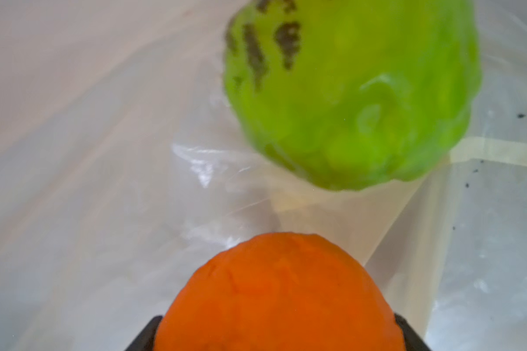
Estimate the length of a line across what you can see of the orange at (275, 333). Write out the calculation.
Physical size ≈ 6.2 cm
Endpoints: (156, 333), (401, 333)
Size in pixels = 401 - 156 = 245 px
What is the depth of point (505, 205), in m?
0.120
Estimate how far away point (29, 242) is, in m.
0.213
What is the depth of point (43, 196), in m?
0.205
